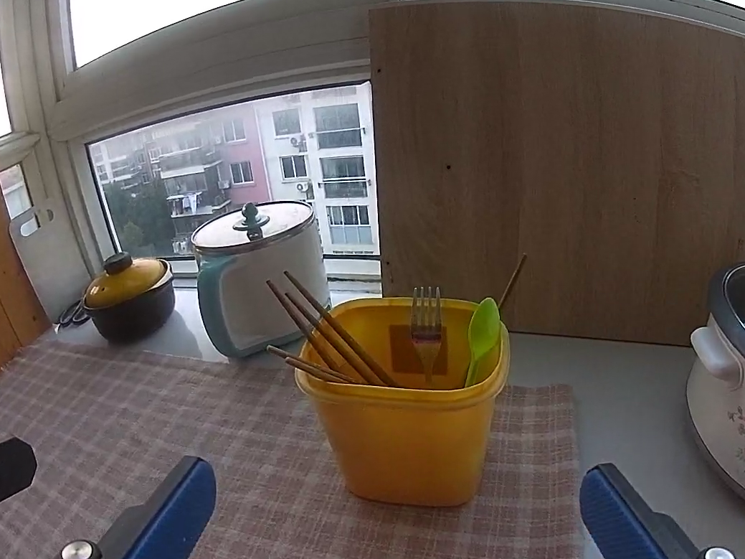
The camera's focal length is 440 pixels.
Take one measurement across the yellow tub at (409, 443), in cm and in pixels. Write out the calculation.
True size ≈ 17.1 cm
Edges: (391, 502), (407, 297)
Size in pixels = √((407 - 391)² + (502 - 297)²) = 206 px
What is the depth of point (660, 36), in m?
0.347
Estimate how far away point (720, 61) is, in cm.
33.3
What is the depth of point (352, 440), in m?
0.311
